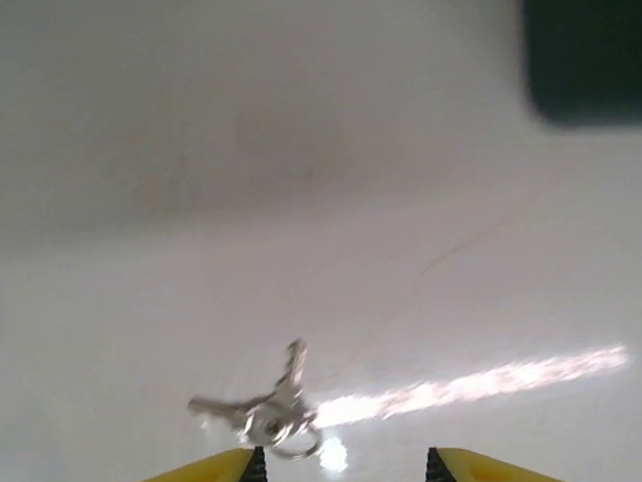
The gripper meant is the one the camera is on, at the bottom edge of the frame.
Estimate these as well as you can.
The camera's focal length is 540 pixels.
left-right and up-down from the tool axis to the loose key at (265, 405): Left by 2.4 centimetres / down by 3.7 centimetres
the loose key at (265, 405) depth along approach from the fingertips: 6.3 centimetres
